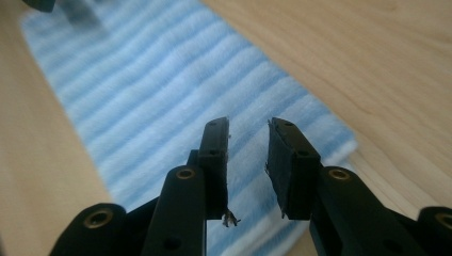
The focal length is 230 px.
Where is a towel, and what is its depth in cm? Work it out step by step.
Pixel: (155, 91)
Edges: (110, 191), (238, 34)
Apparent size = √((238 - 110)² + (191 - 34)²) = 203 px
Actual size ≈ 15.7 cm
Distance from the camera = focal length × actual size / apparent size = 230 × 15.7 / 203 = 17.8 cm
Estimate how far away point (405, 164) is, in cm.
15.0
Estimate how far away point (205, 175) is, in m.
0.077
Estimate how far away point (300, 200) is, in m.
0.077
